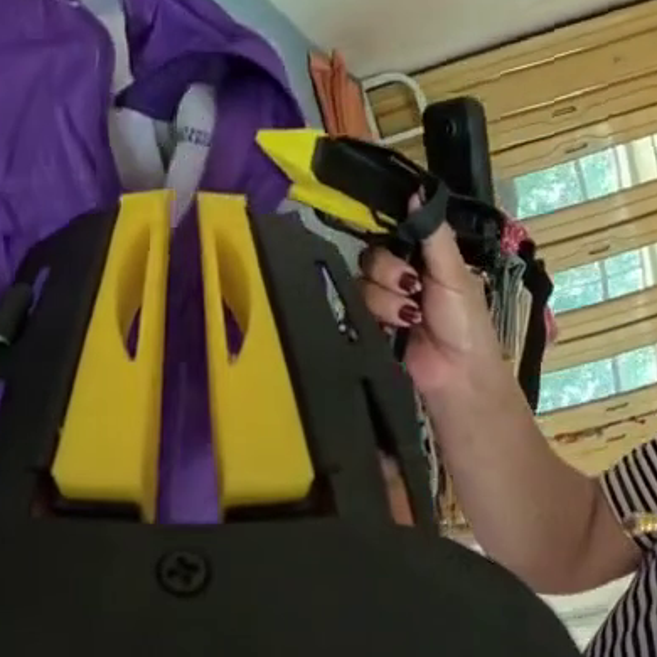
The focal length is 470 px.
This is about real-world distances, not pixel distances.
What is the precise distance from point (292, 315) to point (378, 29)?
130.3 cm

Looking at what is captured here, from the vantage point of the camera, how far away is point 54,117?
0.631 ft

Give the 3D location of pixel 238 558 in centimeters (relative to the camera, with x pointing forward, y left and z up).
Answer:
(5.6, 0.9, -2.9)

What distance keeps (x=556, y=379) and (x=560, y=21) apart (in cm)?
131.8

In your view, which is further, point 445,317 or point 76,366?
point 445,317

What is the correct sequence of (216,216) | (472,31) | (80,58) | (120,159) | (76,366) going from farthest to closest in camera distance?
1. (472,31)
2. (120,159)
3. (80,58)
4. (216,216)
5. (76,366)

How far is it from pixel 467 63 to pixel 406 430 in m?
1.79

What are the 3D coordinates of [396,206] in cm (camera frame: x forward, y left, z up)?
(27.6, -4.2, 7.0)

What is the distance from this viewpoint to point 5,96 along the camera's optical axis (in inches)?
6.56

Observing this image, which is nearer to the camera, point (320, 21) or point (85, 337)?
point (85, 337)

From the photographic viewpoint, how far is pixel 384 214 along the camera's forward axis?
0.28 m

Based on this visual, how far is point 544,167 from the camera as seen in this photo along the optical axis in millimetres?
1553

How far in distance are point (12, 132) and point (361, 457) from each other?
210 millimetres

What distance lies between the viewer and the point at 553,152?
5.024 ft

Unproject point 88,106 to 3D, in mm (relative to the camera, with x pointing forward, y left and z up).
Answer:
(209, 125, 117)

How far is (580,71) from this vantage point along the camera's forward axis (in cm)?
144.1

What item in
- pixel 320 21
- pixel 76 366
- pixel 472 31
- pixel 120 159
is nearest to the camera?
pixel 76 366

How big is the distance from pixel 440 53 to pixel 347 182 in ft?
5.04

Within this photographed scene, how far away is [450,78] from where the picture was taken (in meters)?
1.55

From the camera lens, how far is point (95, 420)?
0.07 metres

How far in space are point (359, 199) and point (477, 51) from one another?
5.520 feet

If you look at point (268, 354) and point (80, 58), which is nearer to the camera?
point (268, 354)

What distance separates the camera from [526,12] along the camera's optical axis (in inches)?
50.19
